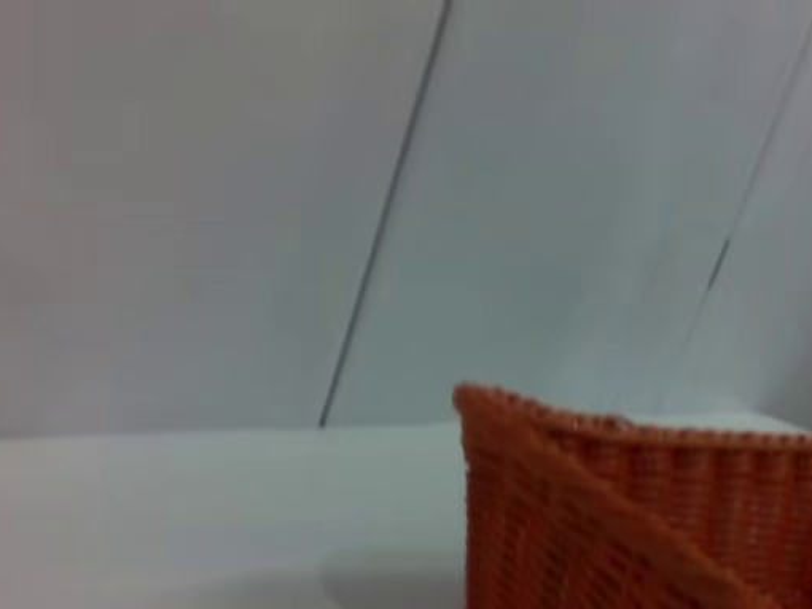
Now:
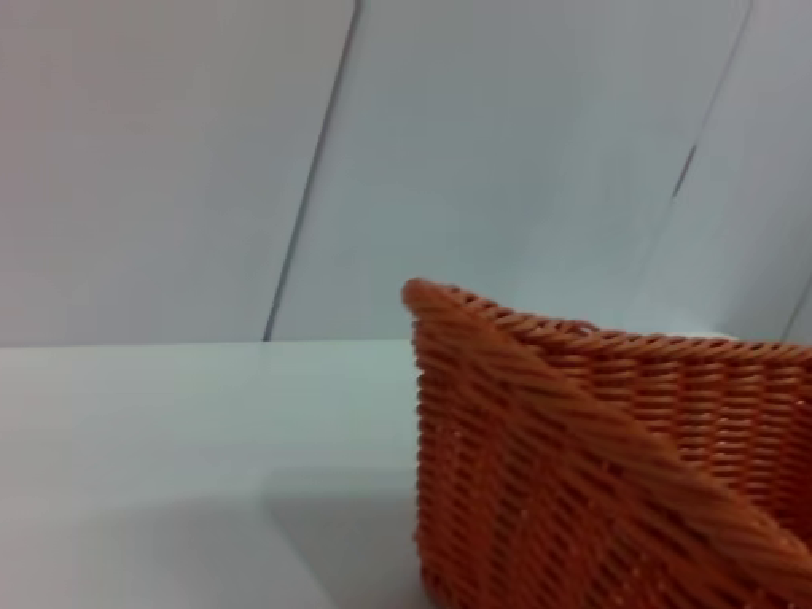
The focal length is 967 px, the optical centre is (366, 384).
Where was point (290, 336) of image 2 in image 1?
[345, 421]
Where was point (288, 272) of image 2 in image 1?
[344, 365]
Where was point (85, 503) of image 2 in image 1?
[165, 580]
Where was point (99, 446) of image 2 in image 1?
[175, 527]
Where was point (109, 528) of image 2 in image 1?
[186, 603]
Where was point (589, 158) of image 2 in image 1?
[624, 255]
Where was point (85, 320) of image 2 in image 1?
[161, 411]
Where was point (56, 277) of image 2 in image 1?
[138, 374]
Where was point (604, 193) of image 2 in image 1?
[639, 286]
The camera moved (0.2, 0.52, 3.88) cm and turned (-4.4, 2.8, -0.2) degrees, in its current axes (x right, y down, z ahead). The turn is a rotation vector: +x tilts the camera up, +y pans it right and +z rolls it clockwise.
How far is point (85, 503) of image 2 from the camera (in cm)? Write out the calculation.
Match in image 1: (165, 580)
Lens distortion: small
Corrected for the turn = (165, 580) rotated by (4.4, -2.8, 0.2) degrees = (117, 505)
Disparity in x = 117 - 85 = 32 px
Pixels from centre = 117 - 366 = -249 px
Depth = (focal length * move right - pixels from centre * move ahead) / disparity = (967 * 0.2 - (-249) * 3.88) / 32 = (193.4 - (-966.12)) / 32 = 1159.52 / 32 = 36.2 cm
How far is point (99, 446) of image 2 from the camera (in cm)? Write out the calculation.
Match in image 1: (175, 527)
Lens distortion: small
Corrected for the turn = (175, 527) rotated by (4.4, -2.8, 0.2) degrees = (127, 452)
Disparity in x = 127 - 99 = 28 px
Pixels from centre = 127 - 366 = -239 px
Depth = (focal length * move right - pixels from centre * move ahead) / disparity = (967 * 0.2 - (-239) * 3.88) / 28 = (193.4 - (-927.32)) / 28 = 1120.72 / 28 = 40.0 cm
